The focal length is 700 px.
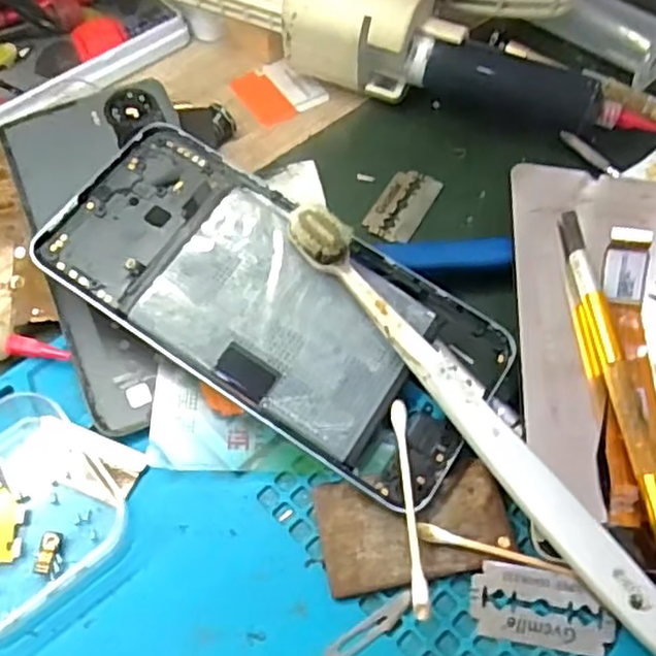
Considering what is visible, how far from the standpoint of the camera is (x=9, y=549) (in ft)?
0.73

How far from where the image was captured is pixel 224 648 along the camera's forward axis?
0.690 feet

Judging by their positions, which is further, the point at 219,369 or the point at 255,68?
the point at 255,68

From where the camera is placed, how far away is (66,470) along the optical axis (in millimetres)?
236

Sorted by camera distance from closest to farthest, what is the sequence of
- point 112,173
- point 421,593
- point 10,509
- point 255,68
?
point 421,593
point 10,509
point 112,173
point 255,68

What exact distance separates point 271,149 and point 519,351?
15.7 centimetres

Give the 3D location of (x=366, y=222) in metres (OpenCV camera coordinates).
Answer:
(0.017, -0.046, 0.302)

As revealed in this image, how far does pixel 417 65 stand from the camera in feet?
1.03

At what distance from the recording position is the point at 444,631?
212 millimetres

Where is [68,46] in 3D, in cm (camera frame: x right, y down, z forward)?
(-13.7, -14.9, 37.0)

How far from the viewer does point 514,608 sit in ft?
0.70

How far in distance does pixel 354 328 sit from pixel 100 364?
3.69 inches

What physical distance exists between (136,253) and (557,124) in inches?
8.10

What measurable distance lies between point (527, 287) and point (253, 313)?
0.10 metres

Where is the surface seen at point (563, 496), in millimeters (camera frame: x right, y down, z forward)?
(73, 52, 216)

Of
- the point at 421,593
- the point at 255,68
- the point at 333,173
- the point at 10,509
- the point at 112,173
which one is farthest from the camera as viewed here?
the point at 255,68

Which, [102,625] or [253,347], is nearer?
[102,625]

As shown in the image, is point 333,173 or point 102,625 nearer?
point 102,625

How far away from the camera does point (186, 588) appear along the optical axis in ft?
0.72

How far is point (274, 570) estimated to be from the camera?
223 mm

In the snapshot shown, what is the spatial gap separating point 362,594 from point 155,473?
8.0 centimetres

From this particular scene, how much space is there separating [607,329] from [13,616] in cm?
21.7

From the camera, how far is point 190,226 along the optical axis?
0.847 feet
